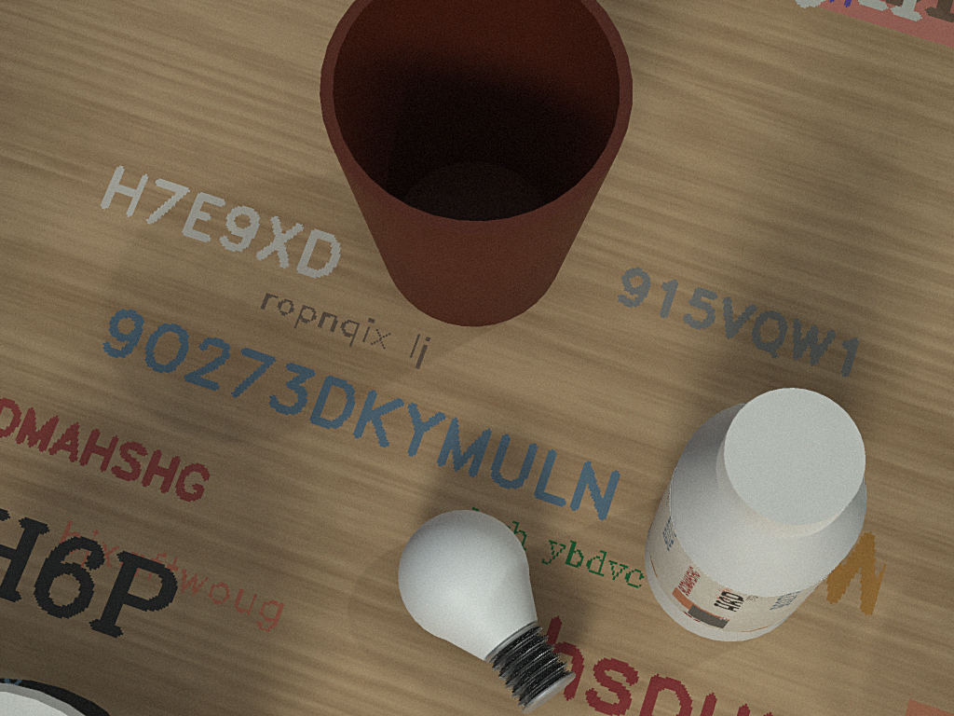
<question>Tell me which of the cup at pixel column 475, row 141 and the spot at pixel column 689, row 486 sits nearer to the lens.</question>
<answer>The spot at pixel column 689, row 486.</answer>
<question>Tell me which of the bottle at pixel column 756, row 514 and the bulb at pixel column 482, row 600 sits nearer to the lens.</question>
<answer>The bottle.</answer>
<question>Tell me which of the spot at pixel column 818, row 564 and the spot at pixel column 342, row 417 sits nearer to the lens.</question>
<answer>The spot at pixel column 818, row 564.</answer>
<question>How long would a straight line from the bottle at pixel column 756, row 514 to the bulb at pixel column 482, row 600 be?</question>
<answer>9.4 centimeters.</answer>
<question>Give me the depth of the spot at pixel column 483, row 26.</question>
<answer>47.6 centimeters.</answer>
